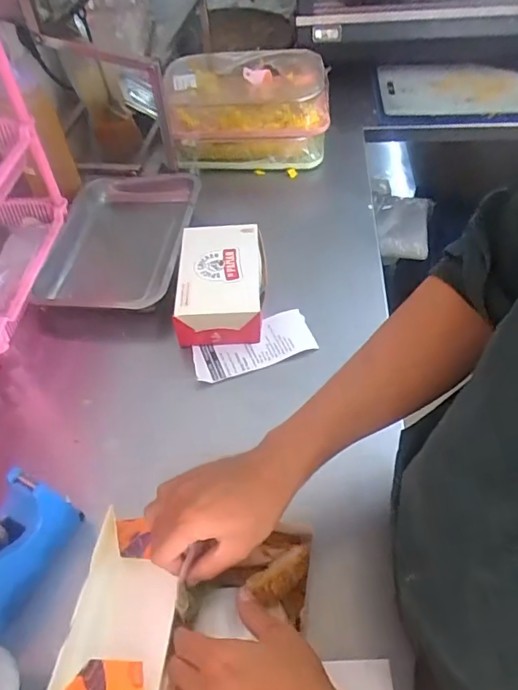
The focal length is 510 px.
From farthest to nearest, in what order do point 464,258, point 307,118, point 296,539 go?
point 307,118 → point 296,539 → point 464,258

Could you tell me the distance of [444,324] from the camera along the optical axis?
39.5 centimetres

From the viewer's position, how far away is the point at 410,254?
1.302 m

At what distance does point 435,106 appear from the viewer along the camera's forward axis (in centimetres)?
107.3

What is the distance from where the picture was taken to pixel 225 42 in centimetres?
114.8

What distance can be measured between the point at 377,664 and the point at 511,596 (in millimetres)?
238

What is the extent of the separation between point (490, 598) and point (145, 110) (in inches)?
40.86

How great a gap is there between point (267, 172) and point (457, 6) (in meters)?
0.516

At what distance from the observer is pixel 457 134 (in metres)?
1.021

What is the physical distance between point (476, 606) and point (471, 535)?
38 millimetres

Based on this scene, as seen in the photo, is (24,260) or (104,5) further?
(104,5)

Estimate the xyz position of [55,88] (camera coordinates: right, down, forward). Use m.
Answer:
(-0.413, -0.519, 1.035)

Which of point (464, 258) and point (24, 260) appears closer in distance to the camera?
point (464, 258)

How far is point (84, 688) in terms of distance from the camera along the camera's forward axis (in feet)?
1.360

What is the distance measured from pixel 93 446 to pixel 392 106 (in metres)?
0.896

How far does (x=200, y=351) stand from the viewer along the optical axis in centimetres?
68.2

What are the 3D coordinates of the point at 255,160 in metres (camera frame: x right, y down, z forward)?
(-0.007, -0.338, 0.937)

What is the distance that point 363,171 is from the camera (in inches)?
40.40

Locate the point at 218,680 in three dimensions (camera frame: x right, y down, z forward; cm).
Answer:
(-2.7, 22.8, 34.4)

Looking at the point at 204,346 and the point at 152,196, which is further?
the point at 152,196

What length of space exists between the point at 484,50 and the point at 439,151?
0.869 ft

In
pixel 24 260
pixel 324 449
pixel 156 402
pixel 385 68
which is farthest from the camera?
pixel 385 68

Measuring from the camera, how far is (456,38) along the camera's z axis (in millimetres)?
1016
